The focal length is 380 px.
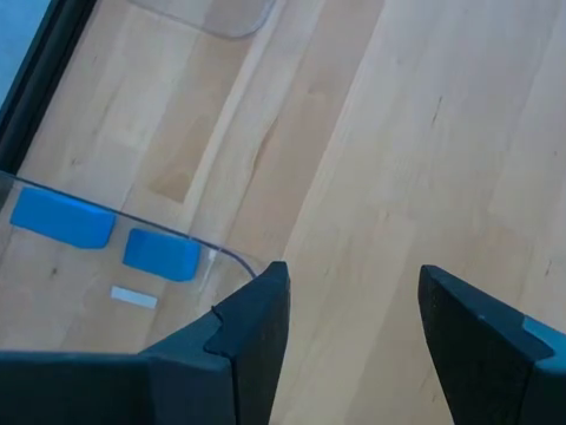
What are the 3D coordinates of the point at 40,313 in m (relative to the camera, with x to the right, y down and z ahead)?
(-0.204, 0.086, 0.342)

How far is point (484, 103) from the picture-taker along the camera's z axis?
308 mm

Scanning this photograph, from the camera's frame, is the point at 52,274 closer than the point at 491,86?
No

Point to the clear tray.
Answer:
[80,202]

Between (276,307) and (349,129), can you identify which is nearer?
(276,307)

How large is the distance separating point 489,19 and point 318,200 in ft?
0.712

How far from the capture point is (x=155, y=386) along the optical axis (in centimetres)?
3.9

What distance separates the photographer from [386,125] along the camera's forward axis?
0.318 meters

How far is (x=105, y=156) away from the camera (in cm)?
35.0

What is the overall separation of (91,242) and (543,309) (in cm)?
36.6

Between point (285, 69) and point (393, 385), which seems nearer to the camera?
point (393, 385)

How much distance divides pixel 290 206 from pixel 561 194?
22.5cm

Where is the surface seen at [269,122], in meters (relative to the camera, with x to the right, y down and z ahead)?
(-0.011, -0.078, 0.332)

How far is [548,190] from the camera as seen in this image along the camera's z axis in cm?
29.3

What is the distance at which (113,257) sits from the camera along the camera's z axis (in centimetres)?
33.8

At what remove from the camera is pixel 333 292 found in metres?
0.309

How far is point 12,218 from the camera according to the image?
0.316 meters

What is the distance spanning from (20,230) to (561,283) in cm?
45.8
